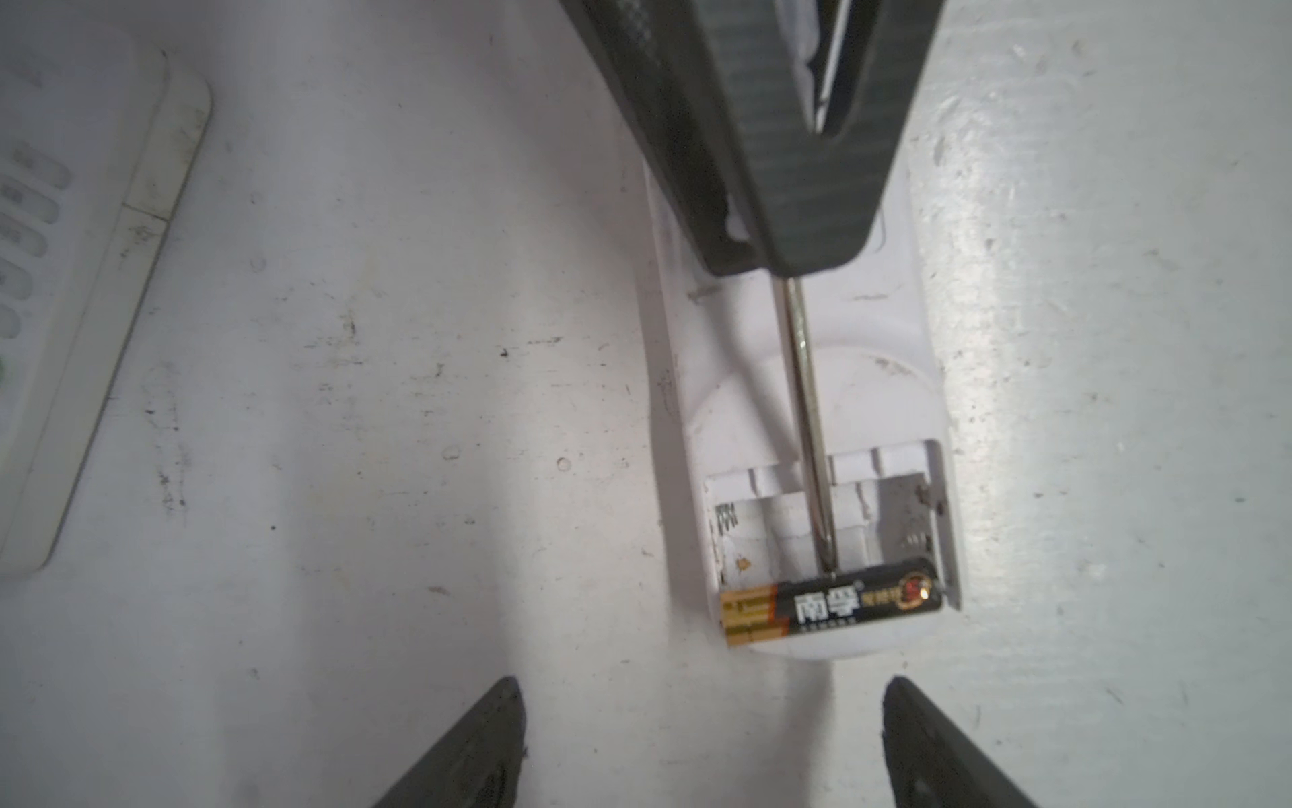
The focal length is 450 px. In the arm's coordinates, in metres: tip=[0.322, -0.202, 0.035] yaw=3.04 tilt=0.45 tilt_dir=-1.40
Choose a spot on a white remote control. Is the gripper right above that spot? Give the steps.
White remote control: at (874, 400)
Going straight down, the gripper lands at: (698, 643)
Offset right in the image ~ 0.039 m
Offset up in the image ~ 0.058 m
Image right, in the arm's axes = (cos(yaw), sin(yaw)) = (cos(3.04), sin(3.04)) = (-0.995, 0.101)
Image up, in the arm's axes = (-sin(yaw), cos(yaw)) = (-0.101, -0.995)
Move = offset right * image right + offset up * image up = 0.039 * (-0.995, 0.101) + 0.058 * (-0.101, -0.995) = (-0.045, -0.054) m
New position = tip + move = (0.322, -0.202) + (-0.045, -0.054) = (0.277, -0.256) m
Length of the move = sqrt((-0.045)**2 + (-0.054)**2) = 0.070 m
Lined up (within 0.02 m)? 0.070 >= 0.02, so no
